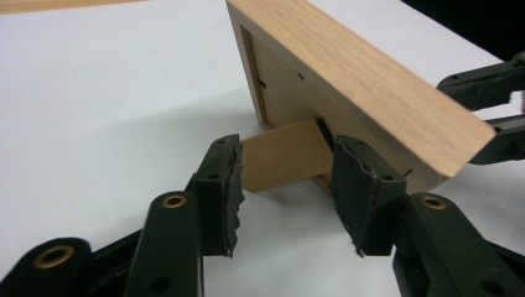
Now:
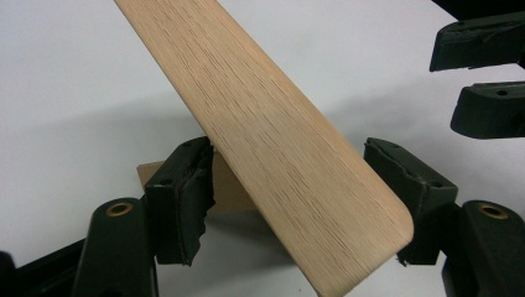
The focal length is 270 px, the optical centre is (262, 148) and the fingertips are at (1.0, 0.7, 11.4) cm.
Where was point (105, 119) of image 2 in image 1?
[167, 120]
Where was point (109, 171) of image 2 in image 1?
[174, 163]
